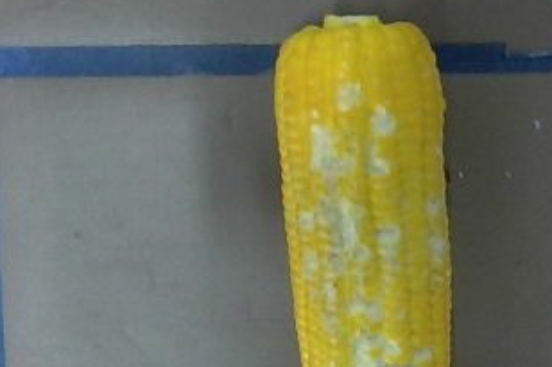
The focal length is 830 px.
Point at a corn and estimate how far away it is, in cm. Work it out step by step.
Location: (359, 102)
Opposite edges: (294, 299), (448, 294)
Size in the image = √((448 − 294)² + (299 − 294)²) = 154 px
Actual size ≈ 4.7 cm
Depth = focal length × actual size / size in the image = 830 × 4.7 / 154 = 25.3 cm
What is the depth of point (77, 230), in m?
0.28
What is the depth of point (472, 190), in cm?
28.5
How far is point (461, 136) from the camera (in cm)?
28.1
